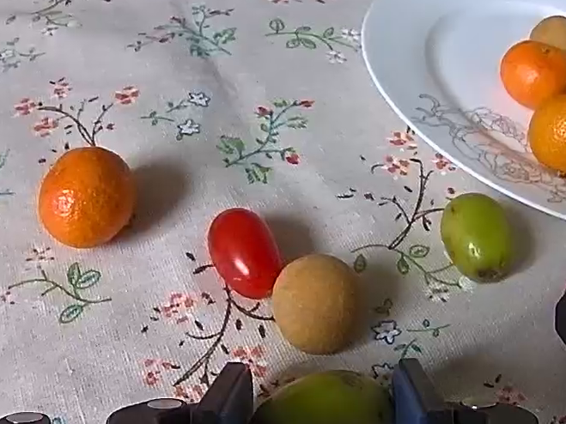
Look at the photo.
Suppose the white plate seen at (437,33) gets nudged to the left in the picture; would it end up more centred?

yes

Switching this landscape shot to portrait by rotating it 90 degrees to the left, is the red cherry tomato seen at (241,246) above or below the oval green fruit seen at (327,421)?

below

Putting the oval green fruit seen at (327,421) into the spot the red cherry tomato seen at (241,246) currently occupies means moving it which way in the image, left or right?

left

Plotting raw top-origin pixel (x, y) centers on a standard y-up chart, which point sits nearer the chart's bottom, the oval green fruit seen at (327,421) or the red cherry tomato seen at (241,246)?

the red cherry tomato

